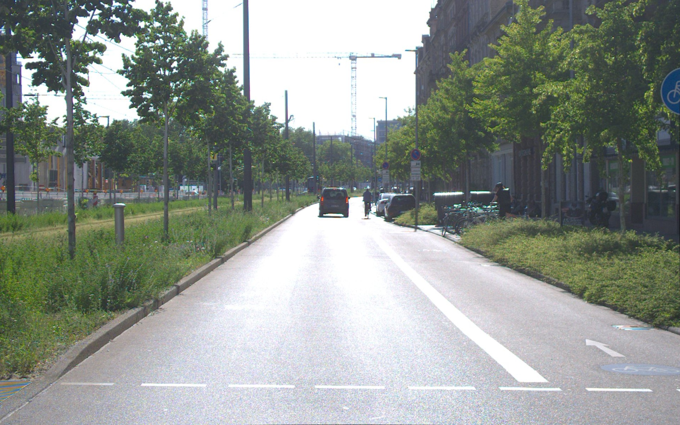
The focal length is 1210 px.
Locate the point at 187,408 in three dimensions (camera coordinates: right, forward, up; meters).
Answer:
(-1.07, 8.65, -1.42)

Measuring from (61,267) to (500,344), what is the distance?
250 inches

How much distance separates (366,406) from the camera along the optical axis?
8.86 m

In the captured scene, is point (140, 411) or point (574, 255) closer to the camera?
point (140, 411)

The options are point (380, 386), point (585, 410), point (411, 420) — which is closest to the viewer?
point (411, 420)

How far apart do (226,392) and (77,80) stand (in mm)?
8479

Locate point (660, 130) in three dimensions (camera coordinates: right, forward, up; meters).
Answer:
(7.11, 26.75, 1.70)

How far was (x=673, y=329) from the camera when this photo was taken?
14343 millimetres

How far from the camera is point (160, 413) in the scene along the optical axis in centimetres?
845

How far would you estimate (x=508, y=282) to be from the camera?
22148 mm

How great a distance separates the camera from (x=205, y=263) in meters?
22.5

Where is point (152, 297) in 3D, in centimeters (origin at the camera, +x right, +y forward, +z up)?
(-228, 1496, -109)

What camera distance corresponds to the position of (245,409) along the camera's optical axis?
28.3ft

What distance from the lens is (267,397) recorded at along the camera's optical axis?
30.0 ft

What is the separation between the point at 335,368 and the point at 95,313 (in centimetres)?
410

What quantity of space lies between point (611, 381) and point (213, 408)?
3.51 meters

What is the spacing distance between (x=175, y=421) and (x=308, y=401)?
1294mm

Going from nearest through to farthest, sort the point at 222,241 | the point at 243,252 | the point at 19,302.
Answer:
the point at 19,302 → the point at 222,241 → the point at 243,252

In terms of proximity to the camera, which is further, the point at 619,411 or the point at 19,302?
the point at 19,302

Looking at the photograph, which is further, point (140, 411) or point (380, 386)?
point (380, 386)

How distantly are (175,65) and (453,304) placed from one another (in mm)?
10513

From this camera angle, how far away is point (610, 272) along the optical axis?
19.5 m

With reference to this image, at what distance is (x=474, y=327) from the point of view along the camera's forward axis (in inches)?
559
